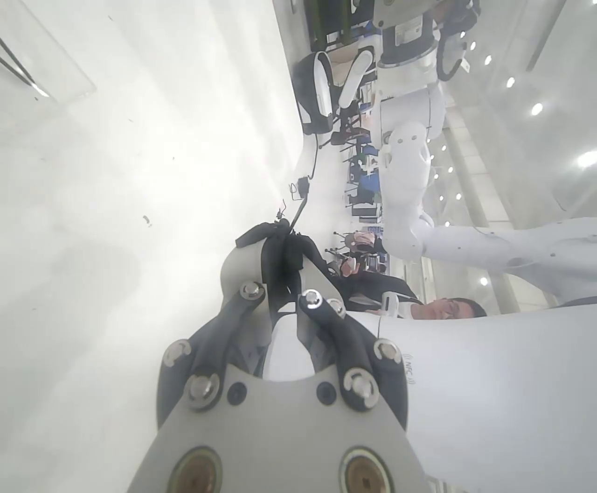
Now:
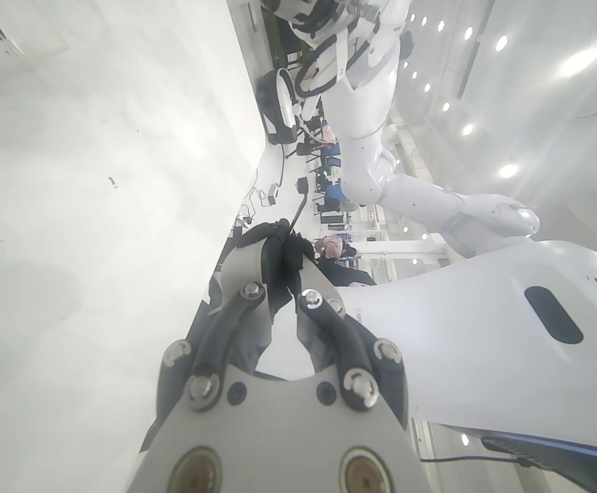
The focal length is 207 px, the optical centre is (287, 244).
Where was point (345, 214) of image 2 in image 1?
[379, 206]
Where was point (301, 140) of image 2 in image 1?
[337, 128]
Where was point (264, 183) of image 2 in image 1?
[296, 176]
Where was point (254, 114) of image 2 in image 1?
[291, 113]
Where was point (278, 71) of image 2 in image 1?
[316, 55]
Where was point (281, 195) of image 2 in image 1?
[312, 188]
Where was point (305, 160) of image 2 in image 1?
[339, 149]
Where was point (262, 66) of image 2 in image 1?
[299, 50]
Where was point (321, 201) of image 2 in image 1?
[354, 192]
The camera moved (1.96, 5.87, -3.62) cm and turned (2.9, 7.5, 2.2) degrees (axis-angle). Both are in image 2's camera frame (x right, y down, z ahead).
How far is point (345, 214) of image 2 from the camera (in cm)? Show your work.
In image 1: (379, 206)
Lens distortion: small
Without the rotation = (379, 206) rotated by (-2.9, -7.5, -2.2) degrees = (346, 215)
Disparity in x = 346 − 345 = 1 px, too small to triangulate
Depth by eye ≈ 609.7 cm
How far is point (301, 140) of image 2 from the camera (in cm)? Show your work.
In image 1: (337, 128)
Lens distortion: small
Without the rotation = (337, 128) rotated by (-2.9, -7.5, -2.2) degrees = (304, 142)
Disparity in x = 304 − 301 = 3 px, too small to triangulate
Depth by eye ≈ 329.7 cm
